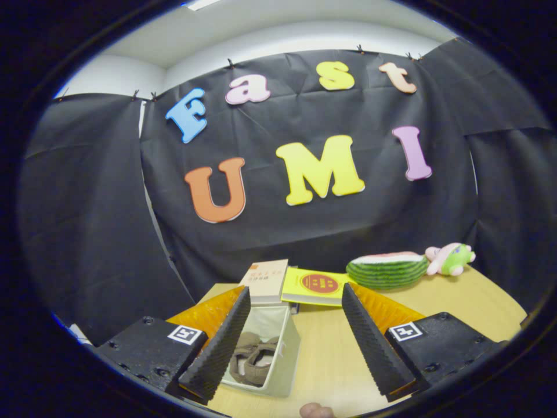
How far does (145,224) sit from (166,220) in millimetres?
157

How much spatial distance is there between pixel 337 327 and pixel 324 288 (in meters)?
0.17

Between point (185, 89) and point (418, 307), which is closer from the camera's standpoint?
point (418, 307)

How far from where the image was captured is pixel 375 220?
0.69 meters

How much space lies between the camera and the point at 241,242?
32.80 inches

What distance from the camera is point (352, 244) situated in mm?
732

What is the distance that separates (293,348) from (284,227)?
1.795 feet

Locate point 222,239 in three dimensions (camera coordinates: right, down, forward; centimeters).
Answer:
(-26.7, 16.4, 85.0)

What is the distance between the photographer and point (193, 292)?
955mm

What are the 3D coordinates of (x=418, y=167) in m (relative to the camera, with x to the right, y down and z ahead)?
(0.575, -0.203, 0.595)

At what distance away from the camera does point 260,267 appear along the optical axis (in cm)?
74.5

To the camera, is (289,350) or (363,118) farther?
(363,118)

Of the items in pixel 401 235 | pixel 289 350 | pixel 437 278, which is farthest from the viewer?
pixel 401 235

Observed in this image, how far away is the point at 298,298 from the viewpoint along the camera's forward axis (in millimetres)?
492

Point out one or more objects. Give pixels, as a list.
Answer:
- light wooden table [334, 360]
- storage box [270, 354]

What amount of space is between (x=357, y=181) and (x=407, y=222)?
1.015ft

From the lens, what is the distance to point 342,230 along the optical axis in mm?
730

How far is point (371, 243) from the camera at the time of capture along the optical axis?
0.71 meters
